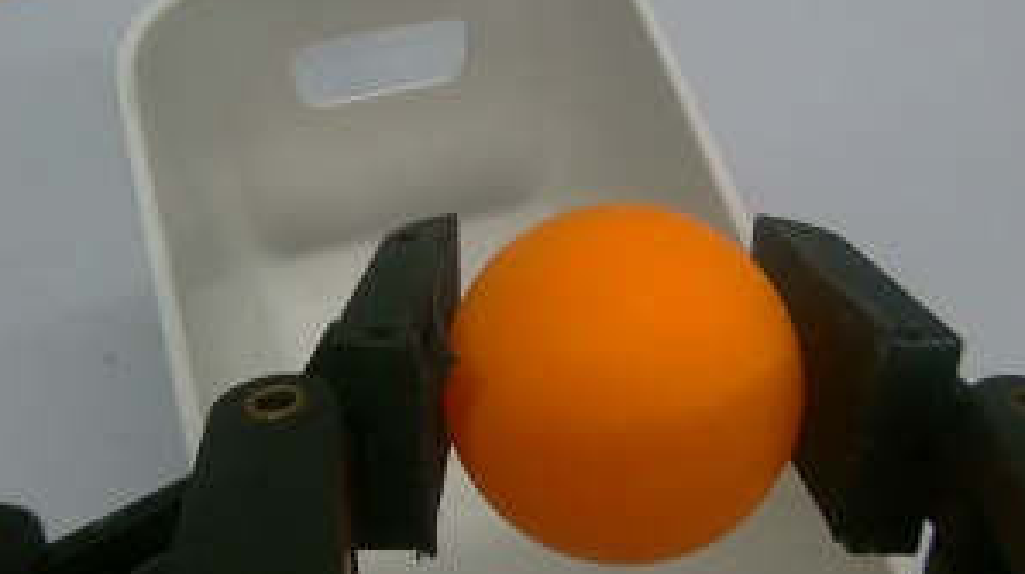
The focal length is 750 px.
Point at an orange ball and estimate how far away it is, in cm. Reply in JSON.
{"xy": [620, 379], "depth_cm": 8.1}
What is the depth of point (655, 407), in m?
0.080
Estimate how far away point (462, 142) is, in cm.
20.3
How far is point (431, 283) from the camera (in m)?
0.092
